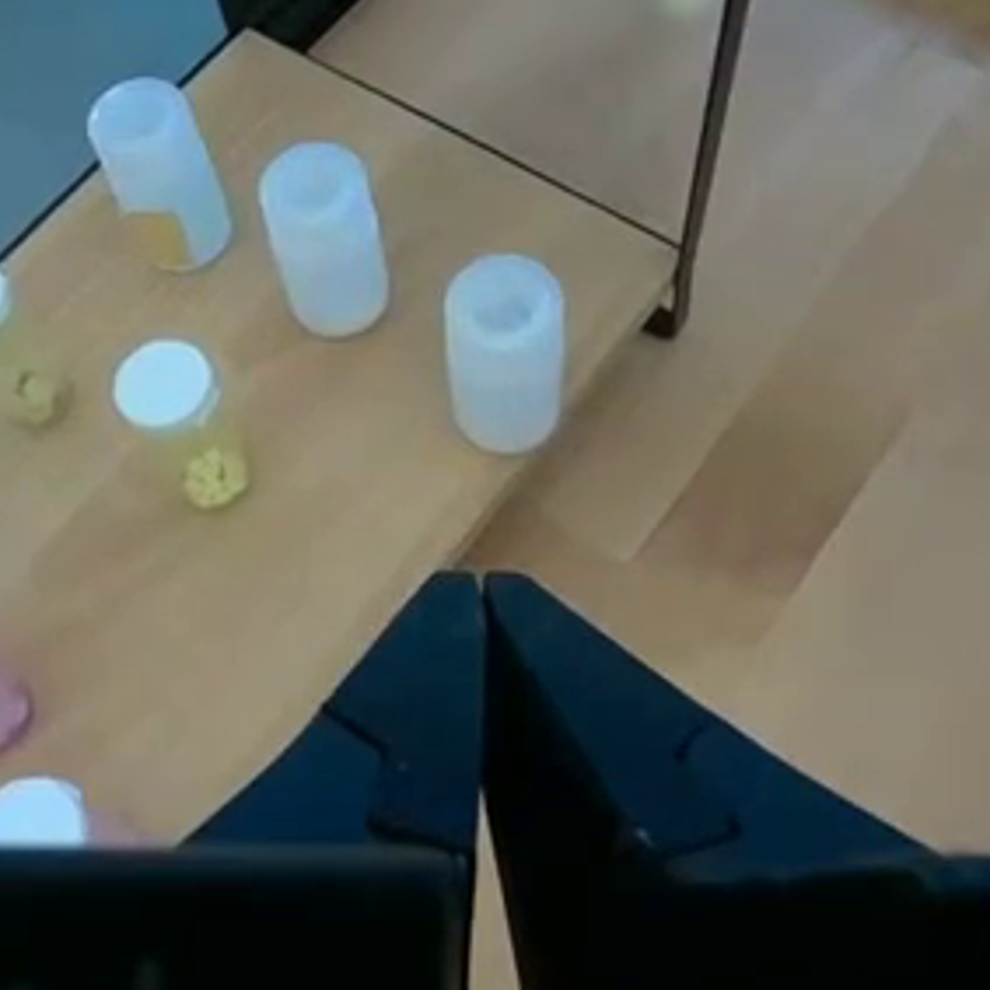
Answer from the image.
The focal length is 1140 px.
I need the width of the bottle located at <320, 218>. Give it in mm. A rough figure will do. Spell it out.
Thirty-two millimetres.

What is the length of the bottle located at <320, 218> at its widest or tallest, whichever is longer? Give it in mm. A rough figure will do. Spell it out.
Sixty-four millimetres.

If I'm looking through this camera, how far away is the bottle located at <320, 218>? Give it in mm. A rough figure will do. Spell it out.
Three hundred twenty-five millimetres.

